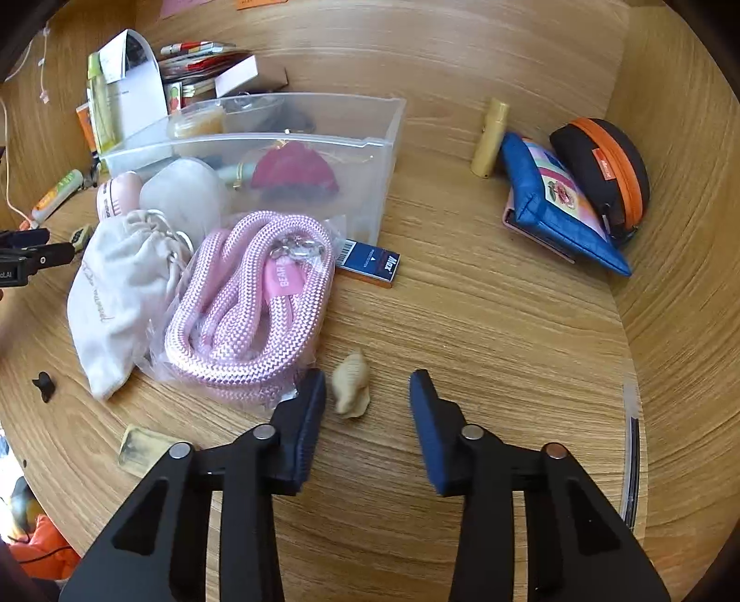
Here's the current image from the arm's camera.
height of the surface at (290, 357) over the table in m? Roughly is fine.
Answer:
The surface at (290, 357) is 0.02 m above the table.
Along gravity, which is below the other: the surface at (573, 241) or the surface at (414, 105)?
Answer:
Of the surface at (573, 241) and the surface at (414, 105), the surface at (573, 241) is lower.
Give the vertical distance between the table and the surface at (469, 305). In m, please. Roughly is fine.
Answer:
Measured up from the table, the surface at (469, 305) is at 0.00 m.
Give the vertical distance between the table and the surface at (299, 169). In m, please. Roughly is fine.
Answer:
Measured up from the table, the surface at (299, 169) is at 0.05 m.
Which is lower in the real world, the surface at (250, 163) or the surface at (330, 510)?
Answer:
Of the surface at (250, 163) and the surface at (330, 510), the surface at (330, 510) is lower.
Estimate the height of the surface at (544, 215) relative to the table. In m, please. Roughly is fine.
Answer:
The surface at (544, 215) is 0.05 m above the table.
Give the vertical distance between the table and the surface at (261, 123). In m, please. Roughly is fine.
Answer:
Relative to the table, the height of the surface at (261, 123) is 0.04 m.
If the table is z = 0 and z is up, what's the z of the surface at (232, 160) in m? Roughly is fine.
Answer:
Measured up from the table, the surface at (232, 160) is at 0.06 m.
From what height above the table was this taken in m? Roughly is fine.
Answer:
The camera is 0.12 m above the table.
